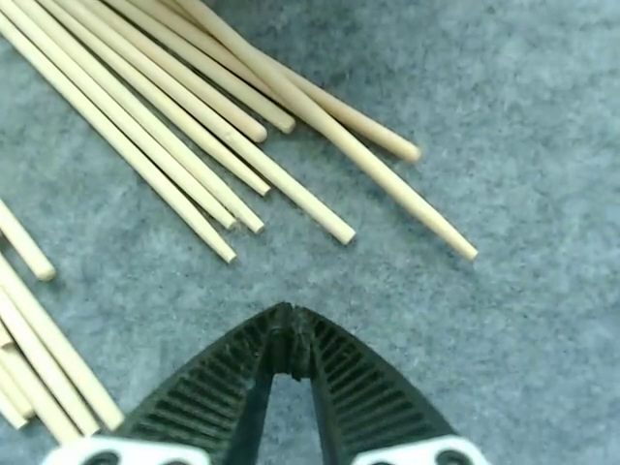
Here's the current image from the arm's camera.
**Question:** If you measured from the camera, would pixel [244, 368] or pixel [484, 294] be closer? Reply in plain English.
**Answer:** Pixel [244, 368] is the nearer one.

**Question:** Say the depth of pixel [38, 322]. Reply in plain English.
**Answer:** It's roughly 0.142 m from the lens.

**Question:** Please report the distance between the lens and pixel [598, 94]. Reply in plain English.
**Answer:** Maybe 0.145 m.

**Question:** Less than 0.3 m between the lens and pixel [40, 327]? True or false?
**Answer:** True

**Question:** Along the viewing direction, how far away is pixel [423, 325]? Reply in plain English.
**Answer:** 0.136 m, roughly.

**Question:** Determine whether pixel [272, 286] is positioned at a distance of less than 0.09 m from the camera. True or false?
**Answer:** False

